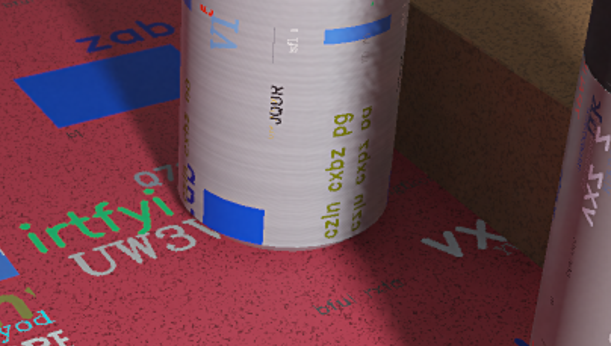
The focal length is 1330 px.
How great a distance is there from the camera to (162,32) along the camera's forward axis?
2.140 feet

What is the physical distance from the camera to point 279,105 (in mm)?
461

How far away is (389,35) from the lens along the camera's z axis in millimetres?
465

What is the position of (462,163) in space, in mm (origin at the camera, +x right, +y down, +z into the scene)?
(62, -4, 529)

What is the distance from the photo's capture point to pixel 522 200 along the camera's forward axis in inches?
19.72

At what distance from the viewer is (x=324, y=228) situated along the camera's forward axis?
0.49 m

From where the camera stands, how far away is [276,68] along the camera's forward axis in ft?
1.49

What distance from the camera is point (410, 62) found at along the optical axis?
21.38 inches

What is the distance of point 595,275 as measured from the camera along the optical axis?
32.0 cm

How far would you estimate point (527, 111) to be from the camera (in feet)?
1.59
